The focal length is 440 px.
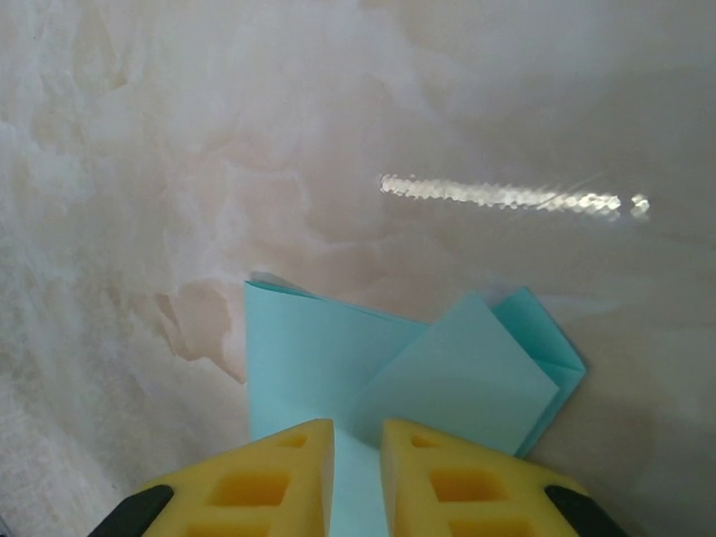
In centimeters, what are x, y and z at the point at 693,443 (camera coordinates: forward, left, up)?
(6.0, -4.6, -2.4)

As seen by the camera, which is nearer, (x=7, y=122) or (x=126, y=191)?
(x=126, y=191)

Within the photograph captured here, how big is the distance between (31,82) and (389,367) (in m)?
0.183

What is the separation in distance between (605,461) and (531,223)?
3.9 centimetres

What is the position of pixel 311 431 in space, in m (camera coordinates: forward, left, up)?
(0.082, 0.009, -0.030)

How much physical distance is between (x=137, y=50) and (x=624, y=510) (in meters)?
0.154

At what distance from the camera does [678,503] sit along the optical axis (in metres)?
0.063

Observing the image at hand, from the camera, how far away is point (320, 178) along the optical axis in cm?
9.1

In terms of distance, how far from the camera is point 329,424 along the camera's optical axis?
0.085 meters

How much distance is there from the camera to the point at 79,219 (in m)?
0.167

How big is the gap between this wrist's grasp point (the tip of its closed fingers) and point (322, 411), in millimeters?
14

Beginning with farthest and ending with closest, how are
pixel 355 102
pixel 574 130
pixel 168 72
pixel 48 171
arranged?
pixel 48 171 → pixel 168 72 → pixel 355 102 → pixel 574 130

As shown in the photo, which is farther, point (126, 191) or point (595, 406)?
point (126, 191)

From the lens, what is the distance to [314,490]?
63mm

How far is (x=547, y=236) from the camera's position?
0.067 meters

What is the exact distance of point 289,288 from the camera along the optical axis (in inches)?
4.07

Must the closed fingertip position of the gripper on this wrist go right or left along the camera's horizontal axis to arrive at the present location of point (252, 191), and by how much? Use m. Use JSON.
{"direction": "left", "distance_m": 0.026}

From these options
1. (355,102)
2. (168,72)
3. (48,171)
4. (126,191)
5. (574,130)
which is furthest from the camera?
(48,171)

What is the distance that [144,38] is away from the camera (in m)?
0.120

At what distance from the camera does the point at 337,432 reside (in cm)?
10.3

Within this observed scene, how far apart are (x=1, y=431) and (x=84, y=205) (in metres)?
0.264

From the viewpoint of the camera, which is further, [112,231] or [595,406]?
[112,231]

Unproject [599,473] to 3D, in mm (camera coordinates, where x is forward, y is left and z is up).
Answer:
(68, -38, -31)

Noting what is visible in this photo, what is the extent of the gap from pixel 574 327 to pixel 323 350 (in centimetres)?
5.3

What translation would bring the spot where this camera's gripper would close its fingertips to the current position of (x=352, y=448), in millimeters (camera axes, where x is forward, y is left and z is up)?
(8, 2, -5)

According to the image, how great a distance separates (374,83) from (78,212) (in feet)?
0.462

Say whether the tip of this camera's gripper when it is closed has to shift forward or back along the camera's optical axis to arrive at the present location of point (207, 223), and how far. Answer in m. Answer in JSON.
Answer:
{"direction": "forward", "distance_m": 0.025}
